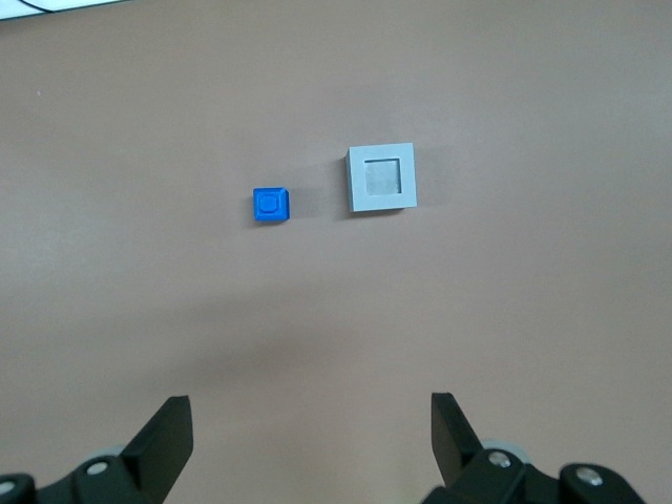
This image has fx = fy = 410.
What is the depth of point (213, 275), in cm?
64.9
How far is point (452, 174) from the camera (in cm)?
65.5
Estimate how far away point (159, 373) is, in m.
0.656
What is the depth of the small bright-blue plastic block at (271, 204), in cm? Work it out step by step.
Physical size ≈ 5.0 cm
Edges: (253, 204), (289, 204)
Size in pixels = 289 − 253 = 36 px
Distance = focal length × physical size ÷ size in pixels = 410 × 5.0 ÷ 36 = 56.9 cm
